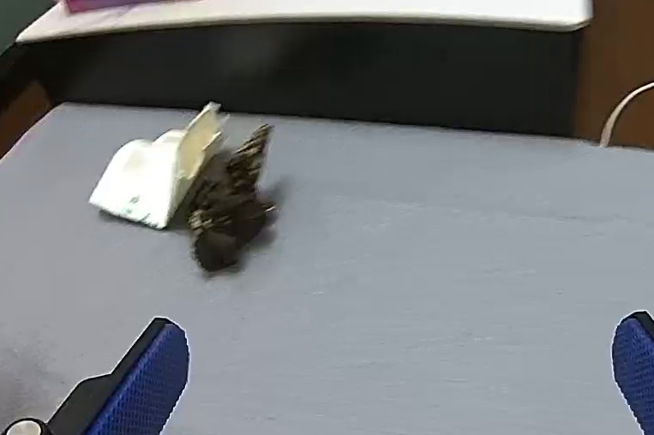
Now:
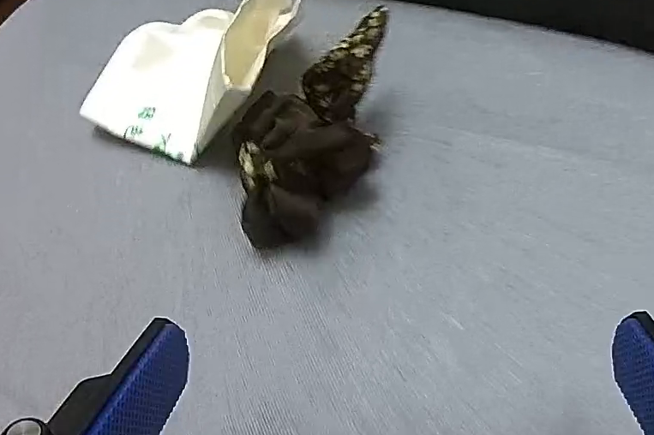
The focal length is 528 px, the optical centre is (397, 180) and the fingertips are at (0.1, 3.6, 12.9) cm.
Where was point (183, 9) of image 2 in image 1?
[152, 130]
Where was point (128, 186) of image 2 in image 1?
[122, 247]
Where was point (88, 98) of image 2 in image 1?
[94, 192]
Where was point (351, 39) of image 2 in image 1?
[248, 143]
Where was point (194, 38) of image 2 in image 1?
[161, 149]
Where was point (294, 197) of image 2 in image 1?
[222, 235]
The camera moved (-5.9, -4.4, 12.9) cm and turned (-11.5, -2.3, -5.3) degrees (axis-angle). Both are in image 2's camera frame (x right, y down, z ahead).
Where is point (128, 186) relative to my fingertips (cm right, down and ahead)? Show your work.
Match in image 1: (122, 247)
Lens distortion: too large to triangulate
Estimated depth ≈ 23.0 cm
Right of the camera ≈ -13.0 cm
Down from the camera ≈ 0.3 cm
From the fingertips = (right, down, depth) − fingertips = (-13.0, 0.3, 23.0) − (0.1, 3.6, 12.9) = (-13.1, -3.3, 10.1) cm
Between the fingers? no
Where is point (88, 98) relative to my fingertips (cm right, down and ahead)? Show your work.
Match in image 1: (94, 192)
Lens distortion: too large to triangulate
Estimated depth ≈ 23.2 cm
Right of the camera ≈ -15.7 cm
Down from the camera ≈ -4.1 cm
From the fingertips = (right, down, depth) − fingertips = (-15.7, -4.1, 23.2) − (0.1, 3.6, 12.9) = (-15.8, -7.7, 10.3) cm
Between the fingers? no
